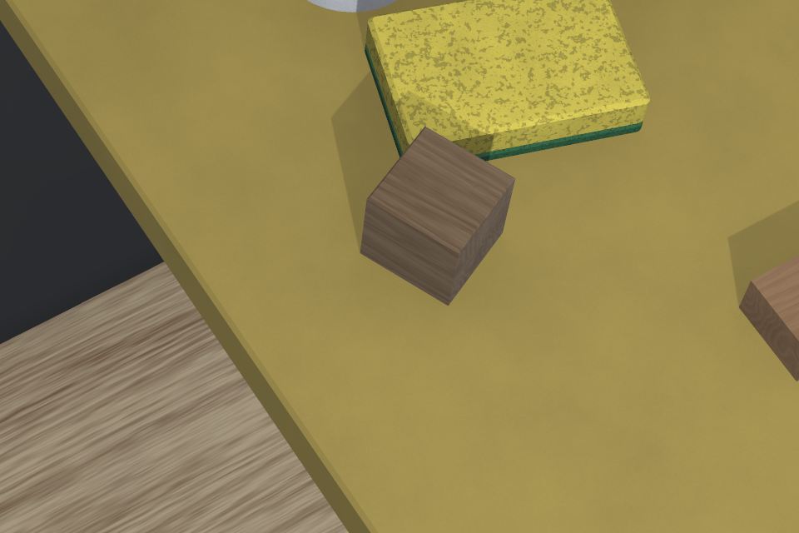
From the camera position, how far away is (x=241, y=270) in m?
0.838

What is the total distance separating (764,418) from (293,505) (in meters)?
0.735

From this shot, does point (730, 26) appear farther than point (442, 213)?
Yes

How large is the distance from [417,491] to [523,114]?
173 millimetres

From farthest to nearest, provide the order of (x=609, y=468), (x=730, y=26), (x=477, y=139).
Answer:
(x=730, y=26), (x=477, y=139), (x=609, y=468)

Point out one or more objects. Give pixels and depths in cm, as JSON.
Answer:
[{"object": "cube", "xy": [436, 215], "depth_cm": 80.7}]

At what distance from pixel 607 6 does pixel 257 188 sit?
17.6 cm

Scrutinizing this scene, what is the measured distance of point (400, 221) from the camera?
80.7 centimetres

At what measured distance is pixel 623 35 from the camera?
0.888 m

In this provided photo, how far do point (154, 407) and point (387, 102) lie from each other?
71.6 cm

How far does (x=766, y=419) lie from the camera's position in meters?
0.822

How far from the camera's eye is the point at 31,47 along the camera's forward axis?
2.955 ft

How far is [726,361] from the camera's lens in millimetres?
834

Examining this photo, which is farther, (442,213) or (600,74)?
(600,74)

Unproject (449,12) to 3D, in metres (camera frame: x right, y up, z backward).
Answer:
(0.022, 0.111, -0.885)

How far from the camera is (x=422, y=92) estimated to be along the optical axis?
862 millimetres

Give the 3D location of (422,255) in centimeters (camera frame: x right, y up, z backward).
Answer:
(0.9, 0.5, -81.7)

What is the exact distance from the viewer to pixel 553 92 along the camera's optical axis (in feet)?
2.846
